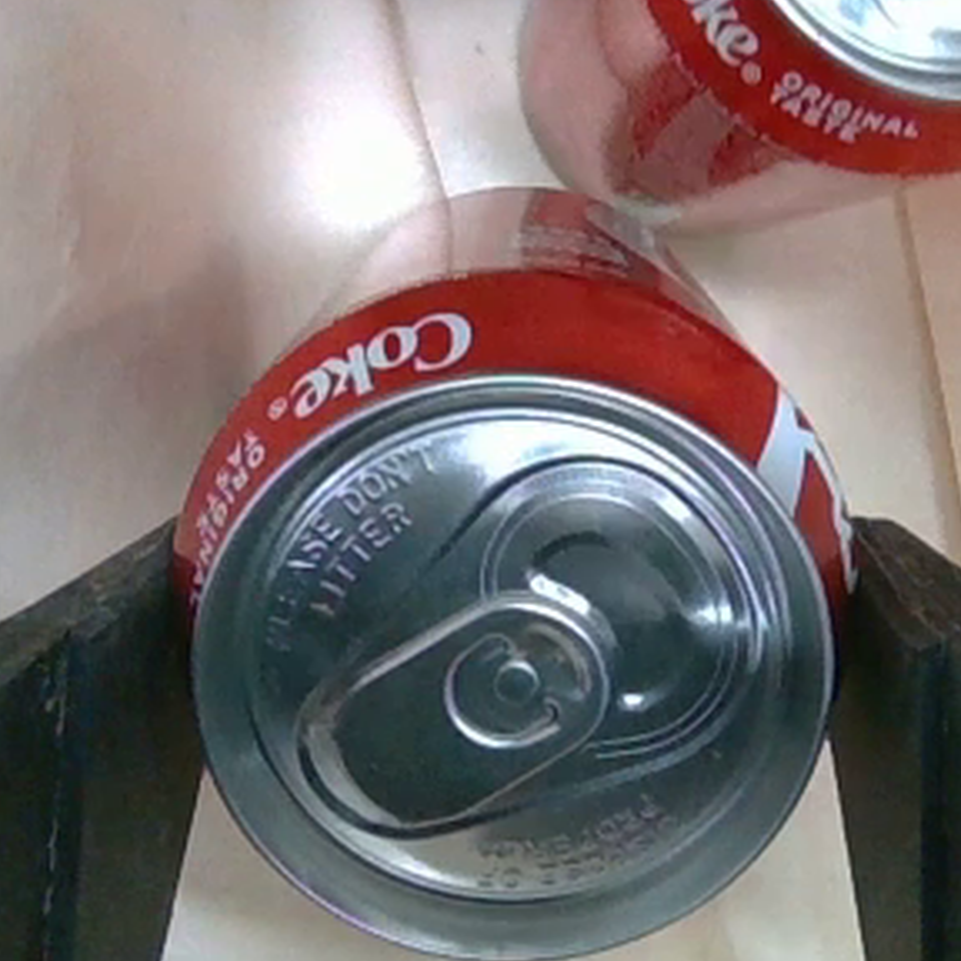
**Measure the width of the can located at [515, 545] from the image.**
Approximately 6 centimeters.

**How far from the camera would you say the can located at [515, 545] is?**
Around 11 centimeters.

